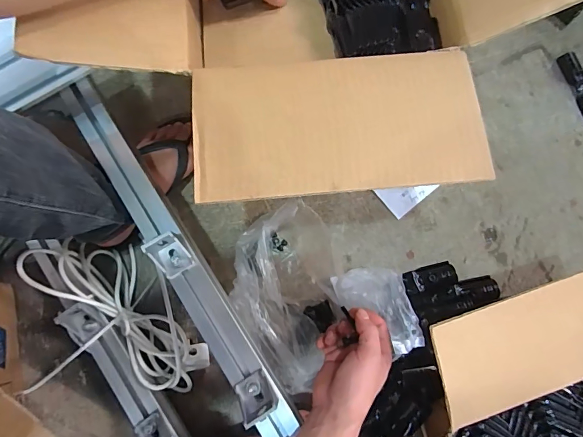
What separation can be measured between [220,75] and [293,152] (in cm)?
10.6

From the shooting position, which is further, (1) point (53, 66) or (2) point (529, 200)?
(2) point (529, 200)

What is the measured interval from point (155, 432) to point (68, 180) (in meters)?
0.339

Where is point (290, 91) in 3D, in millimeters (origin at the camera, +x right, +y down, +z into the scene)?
(0, -117, 347)

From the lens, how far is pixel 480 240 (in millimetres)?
589

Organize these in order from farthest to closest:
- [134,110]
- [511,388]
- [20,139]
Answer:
[134,110], [511,388], [20,139]

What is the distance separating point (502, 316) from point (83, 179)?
0.460 metres

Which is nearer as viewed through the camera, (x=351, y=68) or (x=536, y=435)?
(x=351, y=68)

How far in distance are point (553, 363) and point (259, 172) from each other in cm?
38.7

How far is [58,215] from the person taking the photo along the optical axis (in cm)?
37.8

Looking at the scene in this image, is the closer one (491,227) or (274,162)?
(274,162)

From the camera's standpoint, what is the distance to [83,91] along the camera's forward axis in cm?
51.3

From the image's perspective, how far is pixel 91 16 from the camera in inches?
13.88

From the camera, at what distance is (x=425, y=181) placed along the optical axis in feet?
1.065

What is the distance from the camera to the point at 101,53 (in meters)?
0.348

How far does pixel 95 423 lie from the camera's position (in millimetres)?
558

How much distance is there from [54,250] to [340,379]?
0.438 metres

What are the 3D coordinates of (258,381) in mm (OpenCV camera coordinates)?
(-35, 177, 414)

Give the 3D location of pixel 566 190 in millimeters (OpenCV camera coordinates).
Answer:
(450, -46, 598)

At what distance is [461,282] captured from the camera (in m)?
0.568

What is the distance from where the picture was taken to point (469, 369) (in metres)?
0.386

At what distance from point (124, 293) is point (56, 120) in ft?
0.859

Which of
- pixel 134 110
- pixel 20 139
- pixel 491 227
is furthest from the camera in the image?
pixel 134 110
